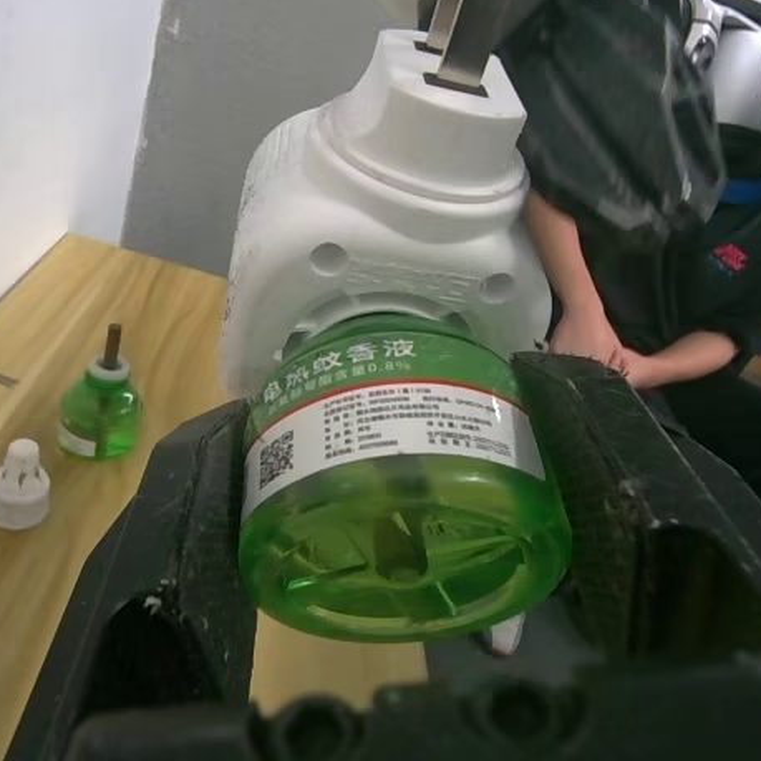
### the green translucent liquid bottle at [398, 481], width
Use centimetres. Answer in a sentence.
The green translucent liquid bottle at [398, 481] has a width of 3.8 cm.

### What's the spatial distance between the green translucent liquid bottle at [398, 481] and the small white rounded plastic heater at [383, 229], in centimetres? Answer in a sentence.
The direct distance between the green translucent liquid bottle at [398, 481] and the small white rounded plastic heater at [383, 229] works out to 3.9 cm.

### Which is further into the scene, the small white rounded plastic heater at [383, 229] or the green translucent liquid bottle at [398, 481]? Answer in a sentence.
Comparing the green translucent liquid bottle at [398, 481] and the small white rounded plastic heater at [383, 229], the more distant object is the small white rounded plastic heater.

